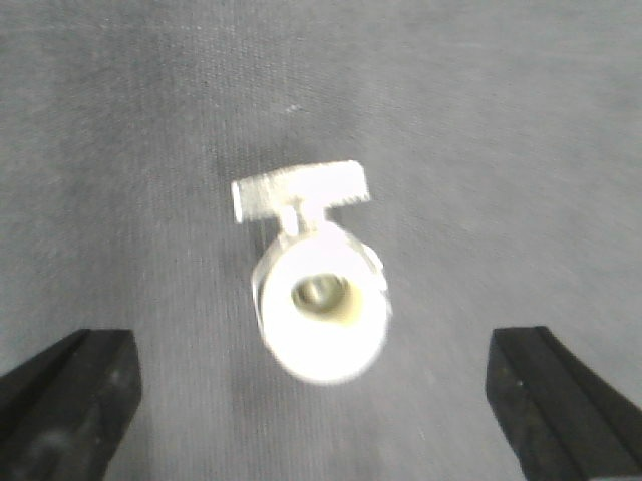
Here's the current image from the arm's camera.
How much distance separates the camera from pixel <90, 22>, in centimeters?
Its depth is about 20.7 cm.
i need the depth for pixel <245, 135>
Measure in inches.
It's 8.3 in away.
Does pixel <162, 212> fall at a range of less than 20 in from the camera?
yes
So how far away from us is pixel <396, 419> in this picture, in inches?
Approximately 8.7 in.
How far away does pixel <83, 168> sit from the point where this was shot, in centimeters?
Looks like 20.9 cm.
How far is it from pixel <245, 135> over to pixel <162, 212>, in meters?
About 0.049 m.
